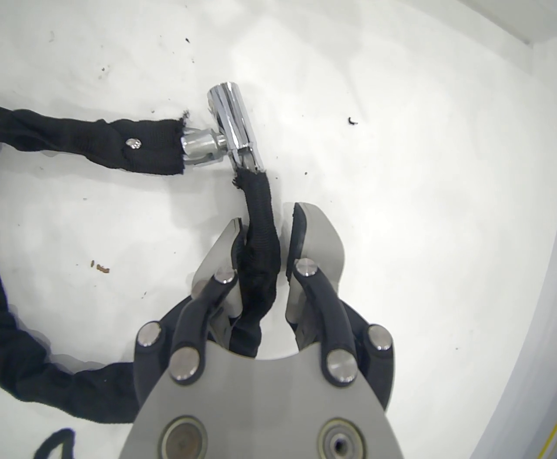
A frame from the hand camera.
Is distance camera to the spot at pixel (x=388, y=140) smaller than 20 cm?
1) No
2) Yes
2) Yes
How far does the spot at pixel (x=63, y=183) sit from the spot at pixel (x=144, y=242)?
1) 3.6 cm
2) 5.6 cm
2) 5.6 cm
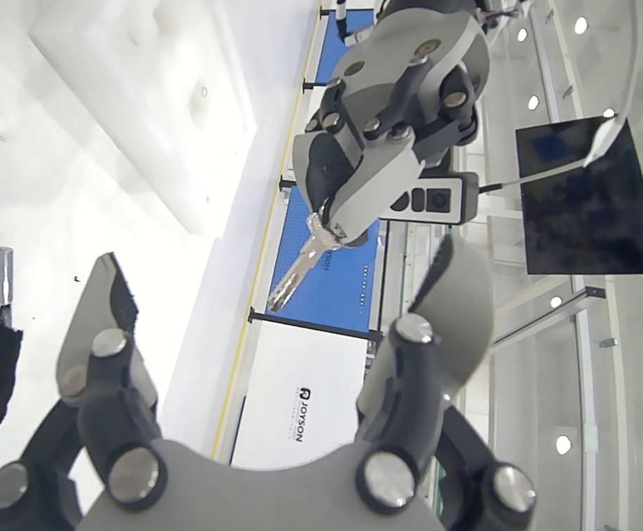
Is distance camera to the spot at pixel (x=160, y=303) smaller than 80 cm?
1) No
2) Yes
2) Yes
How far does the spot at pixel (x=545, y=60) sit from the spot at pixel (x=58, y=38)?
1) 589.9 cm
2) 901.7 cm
1) 589.9 cm
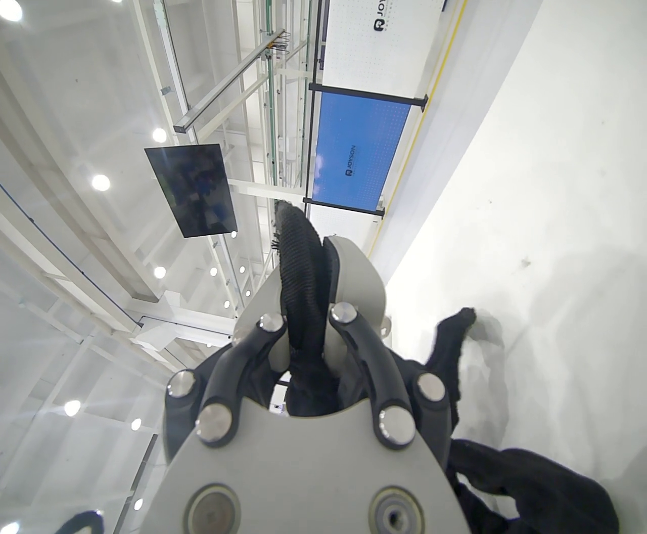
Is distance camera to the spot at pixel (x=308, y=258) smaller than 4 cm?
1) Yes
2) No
2) No
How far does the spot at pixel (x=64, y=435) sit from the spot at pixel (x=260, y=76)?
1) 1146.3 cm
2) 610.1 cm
2) 610.1 cm
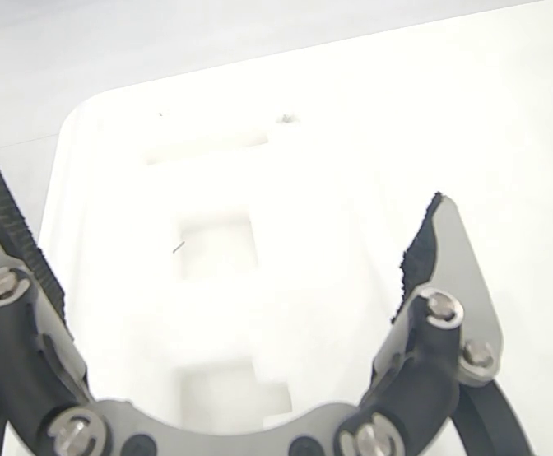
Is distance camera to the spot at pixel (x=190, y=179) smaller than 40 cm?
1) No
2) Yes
2) Yes
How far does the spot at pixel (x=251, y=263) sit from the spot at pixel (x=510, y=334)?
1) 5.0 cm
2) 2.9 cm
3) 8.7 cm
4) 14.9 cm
4) 14.9 cm
